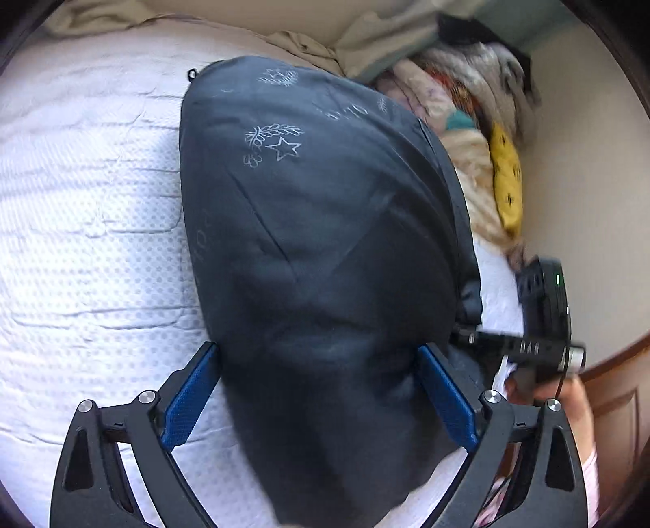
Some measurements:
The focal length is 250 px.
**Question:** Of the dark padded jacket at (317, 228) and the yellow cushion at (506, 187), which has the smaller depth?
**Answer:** dark padded jacket

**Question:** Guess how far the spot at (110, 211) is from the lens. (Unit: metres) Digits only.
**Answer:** 0.13

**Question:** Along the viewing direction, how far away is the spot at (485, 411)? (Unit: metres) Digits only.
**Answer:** 0.06

